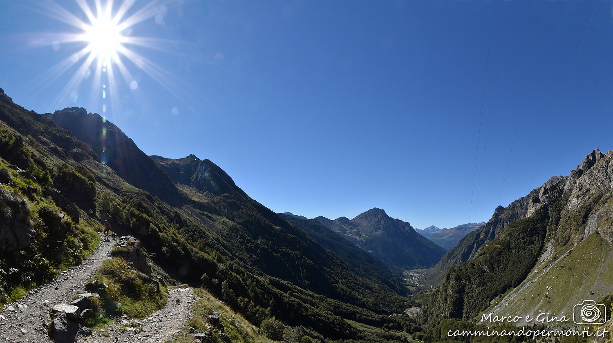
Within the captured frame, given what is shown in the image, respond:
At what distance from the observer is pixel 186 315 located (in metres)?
22.5

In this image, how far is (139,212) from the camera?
77.4 m

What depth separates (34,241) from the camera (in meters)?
20.6

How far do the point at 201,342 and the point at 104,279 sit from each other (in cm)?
1199

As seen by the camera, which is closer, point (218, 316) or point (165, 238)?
point (218, 316)

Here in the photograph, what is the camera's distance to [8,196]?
20.0 metres

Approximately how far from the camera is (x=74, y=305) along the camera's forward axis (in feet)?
52.2

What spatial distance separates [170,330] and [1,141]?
55858 mm

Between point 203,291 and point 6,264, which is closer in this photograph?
point 6,264

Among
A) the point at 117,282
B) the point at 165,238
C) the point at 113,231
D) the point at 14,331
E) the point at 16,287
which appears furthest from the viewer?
the point at 165,238

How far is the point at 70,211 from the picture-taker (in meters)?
34.7

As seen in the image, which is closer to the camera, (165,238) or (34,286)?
(34,286)

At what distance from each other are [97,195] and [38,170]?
44237mm

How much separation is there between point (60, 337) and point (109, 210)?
57785 millimetres

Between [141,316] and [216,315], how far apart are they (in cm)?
623

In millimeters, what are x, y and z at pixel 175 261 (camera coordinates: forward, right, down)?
(60750, -32856, 22604)

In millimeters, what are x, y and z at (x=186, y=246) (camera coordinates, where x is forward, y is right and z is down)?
(78062, -38531, 24040)

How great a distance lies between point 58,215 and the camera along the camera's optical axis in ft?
82.5

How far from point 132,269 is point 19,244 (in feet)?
39.4

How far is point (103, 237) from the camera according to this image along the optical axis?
39.5m

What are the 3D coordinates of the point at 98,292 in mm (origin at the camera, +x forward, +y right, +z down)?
(19500, -16733, 9757)

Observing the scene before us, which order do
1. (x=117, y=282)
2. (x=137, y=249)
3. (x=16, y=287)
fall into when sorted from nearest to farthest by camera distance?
1. (x=16, y=287)
2. (x=117, y=282)
3. (x=137, y=249)

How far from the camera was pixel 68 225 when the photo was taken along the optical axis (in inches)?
1053
